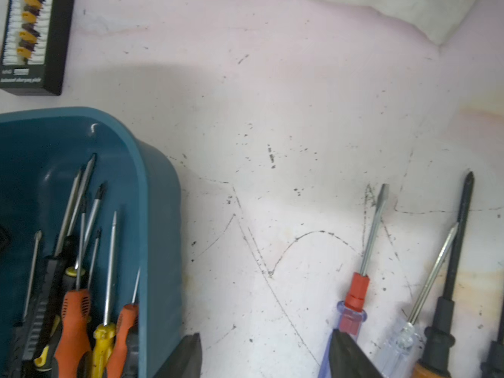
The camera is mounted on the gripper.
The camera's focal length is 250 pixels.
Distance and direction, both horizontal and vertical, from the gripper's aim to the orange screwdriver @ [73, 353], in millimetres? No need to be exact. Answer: 146 mm to the left, then 95 mm down
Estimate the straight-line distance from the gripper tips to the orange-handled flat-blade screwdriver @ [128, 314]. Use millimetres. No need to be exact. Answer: approx. 151 mm
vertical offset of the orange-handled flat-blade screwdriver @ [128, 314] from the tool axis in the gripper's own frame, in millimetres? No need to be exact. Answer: 73 mm down
